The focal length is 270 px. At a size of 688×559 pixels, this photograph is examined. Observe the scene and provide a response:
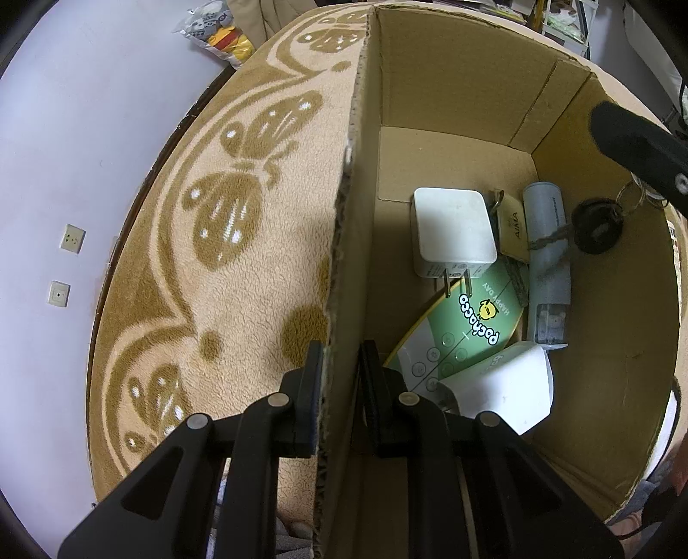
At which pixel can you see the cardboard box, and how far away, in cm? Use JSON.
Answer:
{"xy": [455, 94], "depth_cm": 13.6}

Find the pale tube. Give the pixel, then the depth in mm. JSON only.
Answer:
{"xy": [548, 257], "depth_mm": 129}

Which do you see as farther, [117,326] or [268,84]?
[268,84]

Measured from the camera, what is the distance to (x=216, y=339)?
0.19 m

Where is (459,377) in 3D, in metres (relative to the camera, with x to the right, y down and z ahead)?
(0.062, 0.051, 0.123)

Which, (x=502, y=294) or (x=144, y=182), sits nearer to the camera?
(x=502, y=294)

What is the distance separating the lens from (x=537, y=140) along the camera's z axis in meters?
0.15

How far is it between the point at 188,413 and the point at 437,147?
30.1cm

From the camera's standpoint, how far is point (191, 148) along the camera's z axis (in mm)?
253

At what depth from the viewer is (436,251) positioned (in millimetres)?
136

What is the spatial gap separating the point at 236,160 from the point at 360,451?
0.27 metres

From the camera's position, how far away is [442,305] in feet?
0.49

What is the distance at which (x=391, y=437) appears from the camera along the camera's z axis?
65 millimetres

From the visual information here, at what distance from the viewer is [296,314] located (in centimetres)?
17.8

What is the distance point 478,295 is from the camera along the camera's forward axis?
15.0 cm

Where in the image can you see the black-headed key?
[595, 232]

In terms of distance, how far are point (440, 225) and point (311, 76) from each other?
0.801 ft

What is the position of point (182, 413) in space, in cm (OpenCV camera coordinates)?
(-14.0, 11.8, 18.4)

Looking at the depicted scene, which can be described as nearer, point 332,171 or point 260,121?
point 332,171
